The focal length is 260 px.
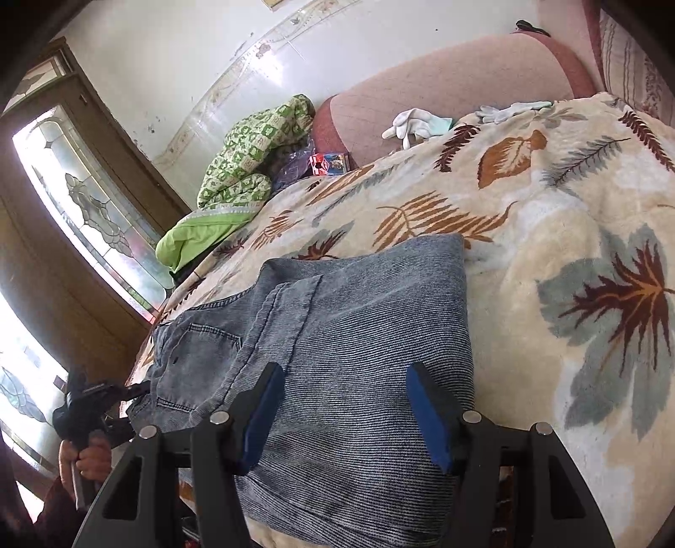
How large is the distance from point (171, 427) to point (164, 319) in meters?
0.472

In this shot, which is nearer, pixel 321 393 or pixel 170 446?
pixel 170 446

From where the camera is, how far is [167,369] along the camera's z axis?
0.256 metres

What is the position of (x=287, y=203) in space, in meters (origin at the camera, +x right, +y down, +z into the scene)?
(-0.139, -0.237, 0.615)

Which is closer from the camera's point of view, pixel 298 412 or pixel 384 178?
pixel 298 412

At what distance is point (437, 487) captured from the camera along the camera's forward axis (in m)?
0.081

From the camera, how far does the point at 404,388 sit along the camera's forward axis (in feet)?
0.403

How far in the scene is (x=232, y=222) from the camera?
639mm

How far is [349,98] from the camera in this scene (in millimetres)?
523

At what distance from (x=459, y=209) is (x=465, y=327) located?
6.32 inches

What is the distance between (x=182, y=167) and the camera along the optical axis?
1032 millimetres

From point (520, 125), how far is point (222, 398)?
0.560 meters

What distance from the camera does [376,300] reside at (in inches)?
6.85

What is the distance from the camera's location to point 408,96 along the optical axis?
0.446m

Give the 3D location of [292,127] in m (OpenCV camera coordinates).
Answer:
(-0.145, -0.496, 0.630)

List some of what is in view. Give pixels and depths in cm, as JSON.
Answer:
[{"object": "small box", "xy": [329, 163], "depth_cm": 60.4}]

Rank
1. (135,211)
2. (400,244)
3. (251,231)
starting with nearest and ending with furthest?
(400,244)
(251,231)
(135,211)

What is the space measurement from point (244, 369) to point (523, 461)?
209 millimetres
